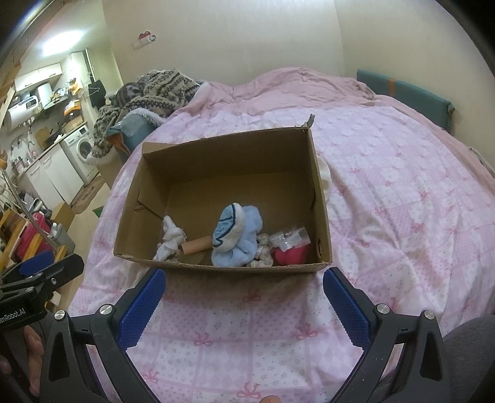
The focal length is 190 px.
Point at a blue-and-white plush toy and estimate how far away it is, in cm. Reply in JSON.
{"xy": [239, 224], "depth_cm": 22.9}
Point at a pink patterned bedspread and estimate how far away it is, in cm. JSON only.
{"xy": [222, 354], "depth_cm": 18.3}
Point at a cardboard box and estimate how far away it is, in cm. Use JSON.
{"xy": [269, 170], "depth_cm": 32.7}
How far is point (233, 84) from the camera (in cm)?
138.1
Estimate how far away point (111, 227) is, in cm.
38.4
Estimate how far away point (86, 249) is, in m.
1.10
